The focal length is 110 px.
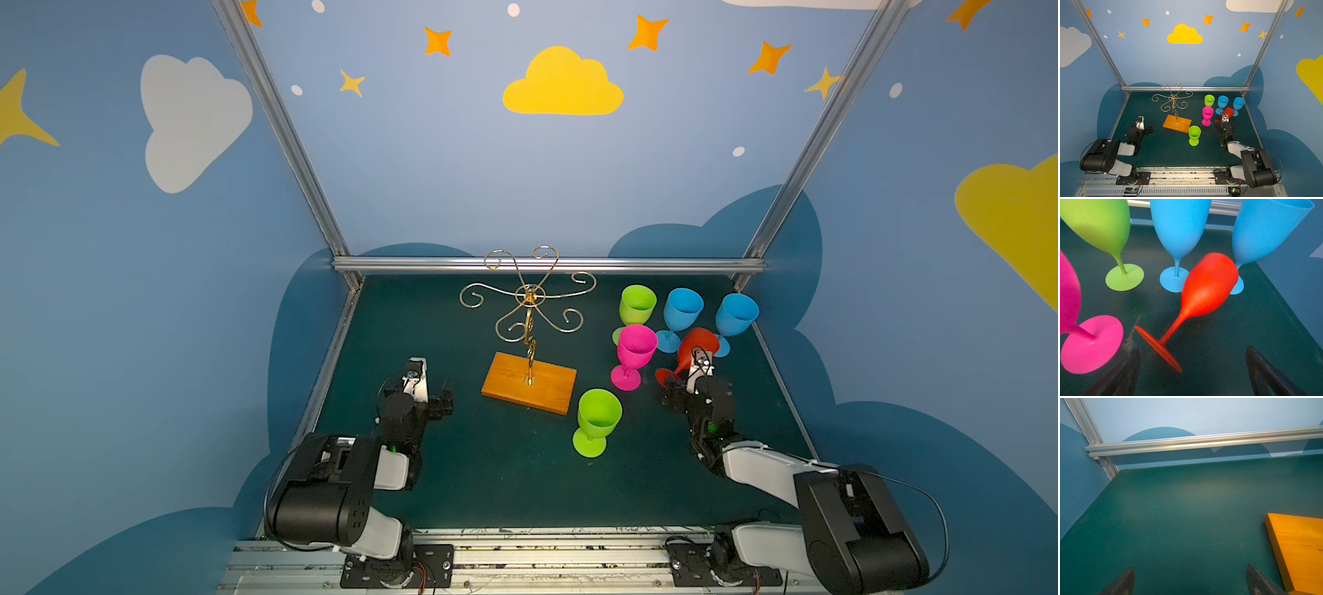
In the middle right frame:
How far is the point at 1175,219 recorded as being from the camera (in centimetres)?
12.4

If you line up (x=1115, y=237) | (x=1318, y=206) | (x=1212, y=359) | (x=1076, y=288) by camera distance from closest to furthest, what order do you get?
(x=1076, y=288)
(x=1115, y=237)
(x=1212, y=359)
(x=1318, y=206)

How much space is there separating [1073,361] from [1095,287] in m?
0.121

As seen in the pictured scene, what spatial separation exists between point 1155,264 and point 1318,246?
370mm

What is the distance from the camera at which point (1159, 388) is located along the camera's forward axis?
5.96 inches

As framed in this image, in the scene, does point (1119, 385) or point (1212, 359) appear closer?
point (1119, 385)

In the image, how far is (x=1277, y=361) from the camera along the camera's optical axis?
190 millimetres

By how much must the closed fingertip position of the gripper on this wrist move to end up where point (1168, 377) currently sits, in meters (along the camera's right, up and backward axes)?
(-0.029, -0.058, -0.061)

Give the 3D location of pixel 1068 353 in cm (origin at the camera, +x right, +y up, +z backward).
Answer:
(-16.7, -7.1, -15.5)

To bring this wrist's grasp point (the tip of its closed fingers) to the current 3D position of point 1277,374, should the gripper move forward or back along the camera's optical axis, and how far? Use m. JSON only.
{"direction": "back", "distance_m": 0.029}

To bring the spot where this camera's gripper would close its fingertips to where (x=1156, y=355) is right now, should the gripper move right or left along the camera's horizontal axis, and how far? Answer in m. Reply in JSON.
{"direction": "left", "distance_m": 0.050}

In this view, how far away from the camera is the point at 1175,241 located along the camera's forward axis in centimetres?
15.0

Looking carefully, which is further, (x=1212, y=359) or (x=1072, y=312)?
(x=1212, y=359)

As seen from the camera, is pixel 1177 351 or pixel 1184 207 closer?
pixel 1184 207

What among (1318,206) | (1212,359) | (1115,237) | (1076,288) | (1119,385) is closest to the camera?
(1119,385)

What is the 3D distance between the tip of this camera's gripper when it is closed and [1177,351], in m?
0.088

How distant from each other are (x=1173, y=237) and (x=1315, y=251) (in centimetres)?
31.5

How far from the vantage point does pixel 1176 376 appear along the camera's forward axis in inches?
6.31

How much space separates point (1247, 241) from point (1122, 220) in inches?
7.01

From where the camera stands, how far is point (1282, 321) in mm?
233

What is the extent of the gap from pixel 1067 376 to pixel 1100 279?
155mm

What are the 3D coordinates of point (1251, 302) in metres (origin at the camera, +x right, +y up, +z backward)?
(0.134, -0.010, -0.250)

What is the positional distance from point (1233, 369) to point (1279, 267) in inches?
12.09

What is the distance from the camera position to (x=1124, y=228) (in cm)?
15.0

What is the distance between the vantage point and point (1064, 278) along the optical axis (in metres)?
0.082

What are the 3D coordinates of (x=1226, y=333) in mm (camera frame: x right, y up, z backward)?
(63, -59, -204)

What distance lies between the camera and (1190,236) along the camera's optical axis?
5.78 inches
